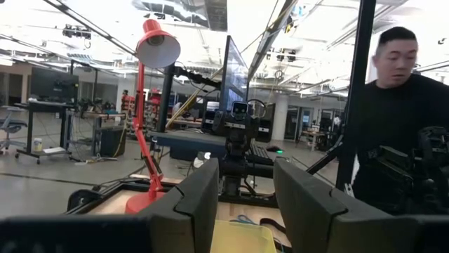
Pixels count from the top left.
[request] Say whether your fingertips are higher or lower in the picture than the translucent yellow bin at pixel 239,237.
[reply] higher
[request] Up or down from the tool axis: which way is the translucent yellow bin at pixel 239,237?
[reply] down
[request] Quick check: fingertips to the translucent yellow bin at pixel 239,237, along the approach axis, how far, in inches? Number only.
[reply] 9.1
